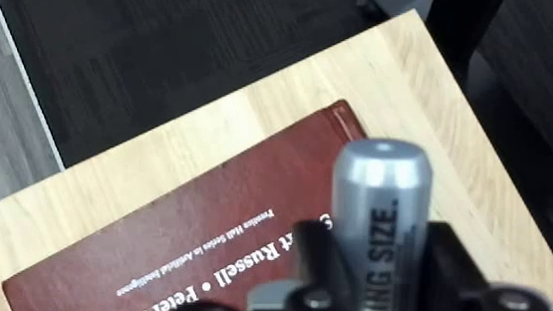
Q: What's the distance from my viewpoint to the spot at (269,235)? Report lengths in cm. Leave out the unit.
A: 35.7
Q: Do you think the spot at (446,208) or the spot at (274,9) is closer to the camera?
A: spot at (446,208)
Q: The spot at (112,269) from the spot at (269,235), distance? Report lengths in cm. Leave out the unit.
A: 8.0
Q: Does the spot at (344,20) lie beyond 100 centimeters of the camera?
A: yes
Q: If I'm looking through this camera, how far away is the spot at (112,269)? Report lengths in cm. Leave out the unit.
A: 35.6
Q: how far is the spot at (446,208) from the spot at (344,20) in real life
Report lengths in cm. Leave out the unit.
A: 99.9
